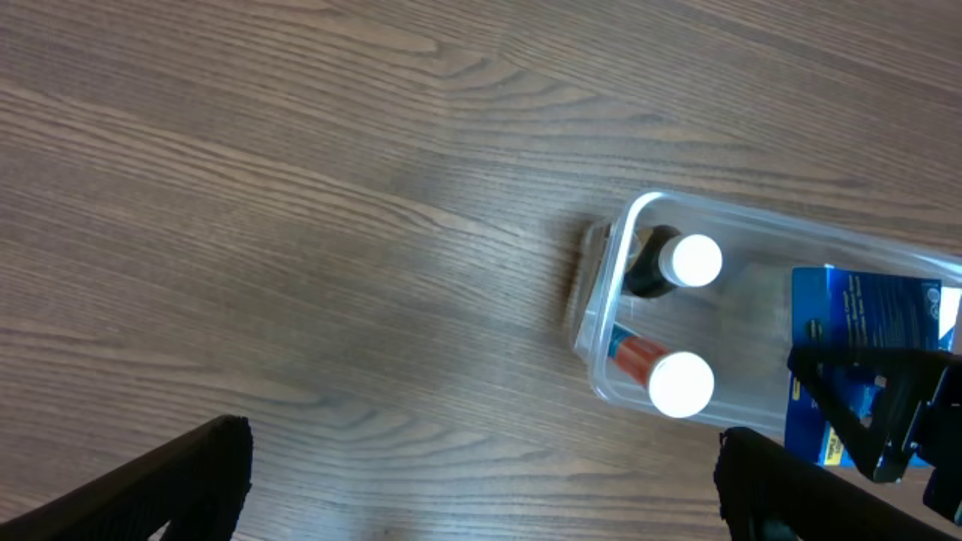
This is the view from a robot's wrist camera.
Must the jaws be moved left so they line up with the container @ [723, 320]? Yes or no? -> no
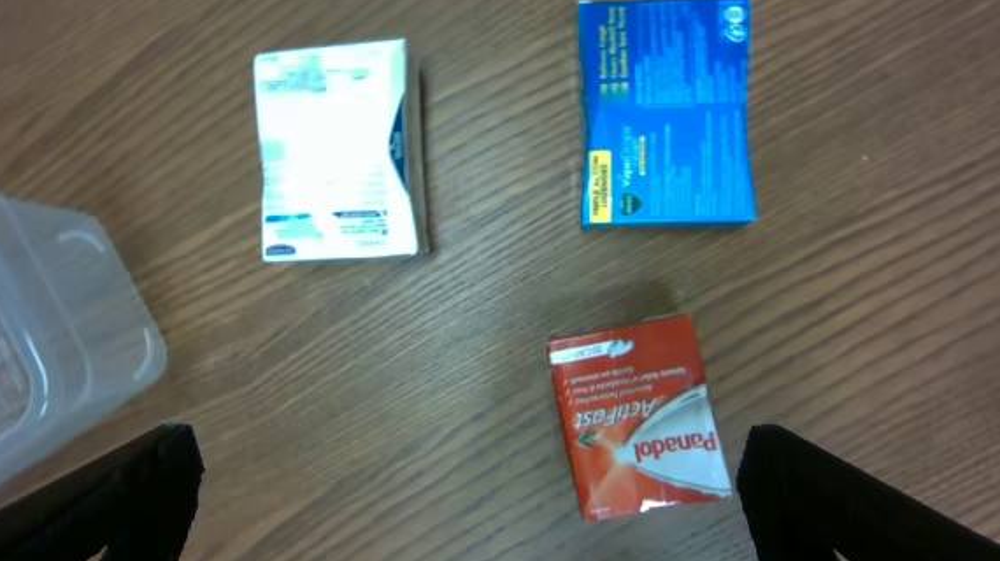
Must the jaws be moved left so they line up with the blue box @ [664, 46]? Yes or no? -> no
